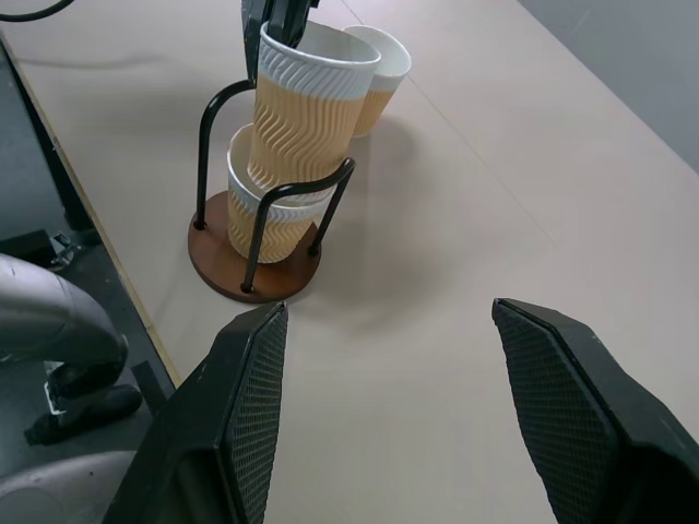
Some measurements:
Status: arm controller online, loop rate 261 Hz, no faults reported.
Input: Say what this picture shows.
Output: It shows a robot gripper's view of a pale table where another dark gripper is at a tan and white paper cup above a holder with a brown base.
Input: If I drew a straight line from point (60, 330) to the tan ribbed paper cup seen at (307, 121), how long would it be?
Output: Roughly 16.6 inches.
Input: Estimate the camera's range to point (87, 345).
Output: Roughly 21.9 inches.
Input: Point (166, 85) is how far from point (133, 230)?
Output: Roughly 6.6 inches.
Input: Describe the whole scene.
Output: A pale tabletop holds some tan and white ribbed paper cups, with a holder made of a round brown base and curved black rods around two of them. A dark gripper reaches in from the top to one of the cups, while the two black jaws of the camera's own gripper are open in the foreground. Part of a silvery robot arm can be seen at the left edge, beyond the table.
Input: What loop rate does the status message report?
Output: The reported loop rate is 261 Hz.
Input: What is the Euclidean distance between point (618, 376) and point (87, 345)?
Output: Roughly 24.5 inches.
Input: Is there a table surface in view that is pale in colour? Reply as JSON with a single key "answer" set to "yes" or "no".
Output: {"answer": "yes"}
